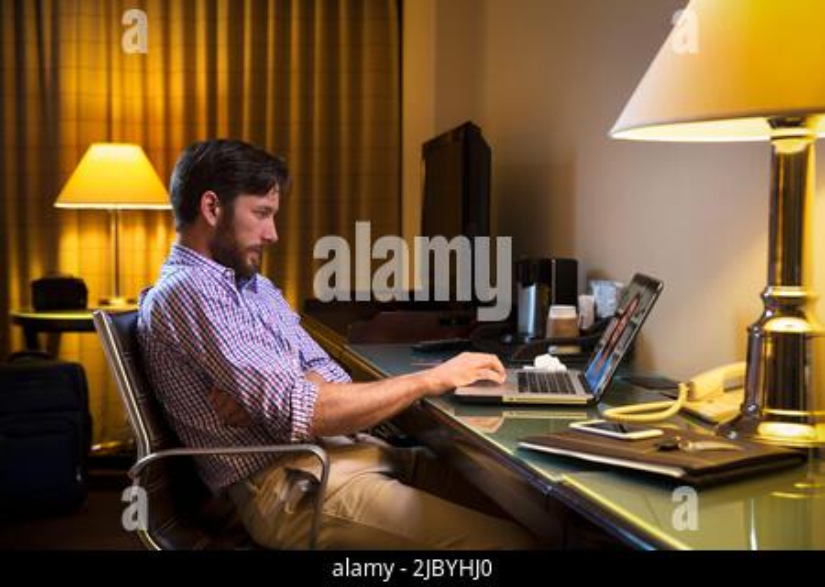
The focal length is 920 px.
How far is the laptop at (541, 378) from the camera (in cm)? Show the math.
Opposite edges: (470, 400), (658, 279)
Physical size across the line of sight ≈ 41.7 cm
Size in the image = √((658 - 470)² + (400 - 279)²) = 224 px
Depth = focal length · physical size / size in the image = 920 · 41.7 / 224 = 171.3 cm
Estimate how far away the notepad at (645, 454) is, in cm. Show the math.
Opposite edges: (525, 436), (777, 469)
Physical size across the line of sight ≈ 32.7 cm
Size in the image = √((777 - 525)² + (469 - 436)²) = 254 px
Depth = focal length · physical size / size in the image = 920 · 32.7 / 254 = 118.4 cm
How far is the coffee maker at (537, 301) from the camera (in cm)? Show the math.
Opposite edges: (543, 257), (543, 338)
Physical size across the line of sight ≈ 21.9 cm
Size in the image = 338 - 257 = 81 px
Depth = focal length · physical size / size in the image = 920 · 21.9 / 81 = 248.7 cm
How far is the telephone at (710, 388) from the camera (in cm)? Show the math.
Opposite edges: (717, 366), (717, 424)
Physical size across the line of sight ≈ 10.1 cm
Size in the image = 424 - 366 = 58 px
Depth = focal length · physical size / size in the image = 920 · 10.1 / 58 = 160.2 cm
